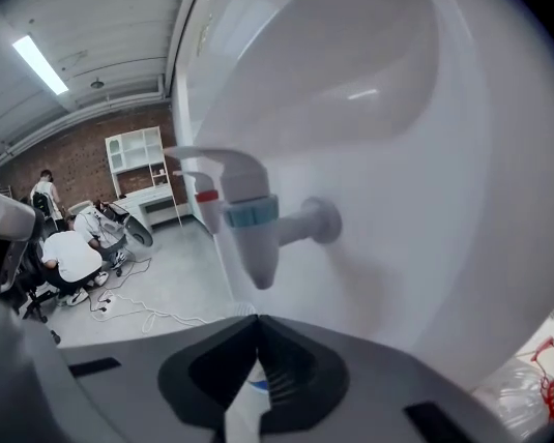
Is pixel 159,116 further away from the camera than pixel 163,319? yes
Which is farther away in this picture, pixel 170,256 or pixel 148,271? Tell me briefly. I'd go with pixel 170,256.
Find the distance between pixel 140,305 and the camera. Report lengths in meters. Tell me briefly. Maybe 0.79 m.
Work out how far pixel 183,209 is from the camera's viewpoint. Report lengths in meters. Tell me briefly. Depth: 2.86 m.
Checking: how far is pixel 123,171 from my camera right now (meters)? Tell me briefly. Approximately 2.00 m.
How much distance lies between pixel 159,116 and pixel 163,319, point to point (meters)? Tell me briefly. The distance is about 3.37 m.
